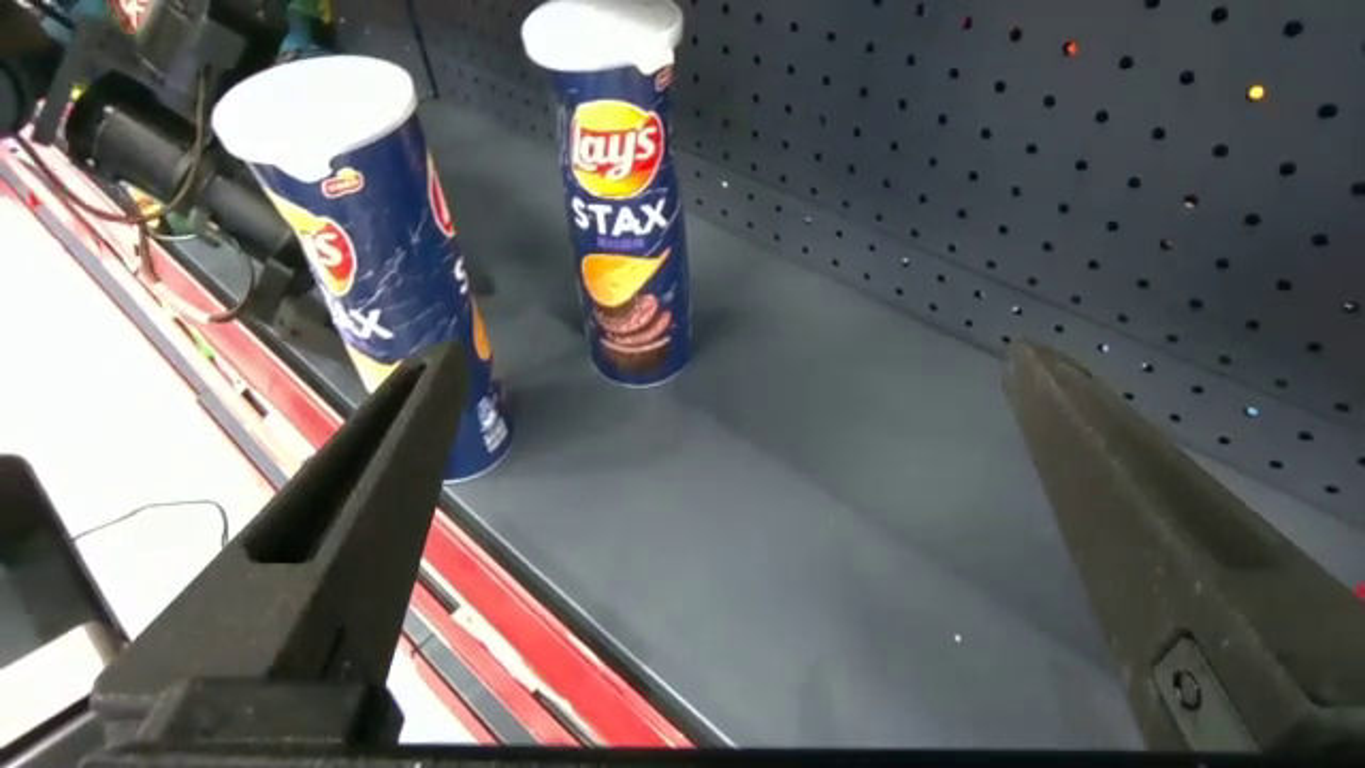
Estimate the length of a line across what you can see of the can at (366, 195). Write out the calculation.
Physical span ≈ 20.7 cm
Endpoints: (289, 64), (509, 437)
Span in pixels = √((509 − 289)² + (437 − 64)²) = 433 px
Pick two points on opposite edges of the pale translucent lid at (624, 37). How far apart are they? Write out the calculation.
Physical span ≈ 6.5 cm
Endpoints: (523, 37), (681, 37)
Span in pixels = 681 − 523 = 158 px
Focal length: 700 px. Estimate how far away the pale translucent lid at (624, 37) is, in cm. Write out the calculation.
Depth = focal length × physical span ÷ span in pixels = 700 × 6.5 ÷ 158 = 28.8 cm
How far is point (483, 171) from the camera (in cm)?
61.0
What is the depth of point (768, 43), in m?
0.422
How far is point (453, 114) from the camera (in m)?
0.684
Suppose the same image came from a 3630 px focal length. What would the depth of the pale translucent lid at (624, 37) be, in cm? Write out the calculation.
Depth = focal length × physical span ÷ span in pixels = 3630 × 6.5 ÷ 158 = 149.3 cm
